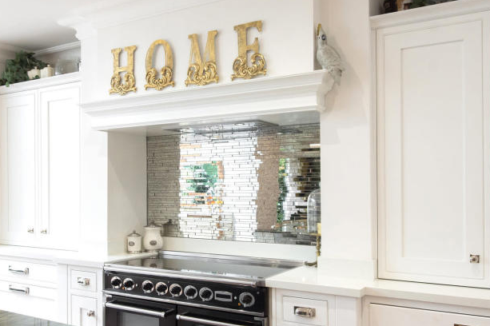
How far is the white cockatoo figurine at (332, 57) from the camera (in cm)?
227.0
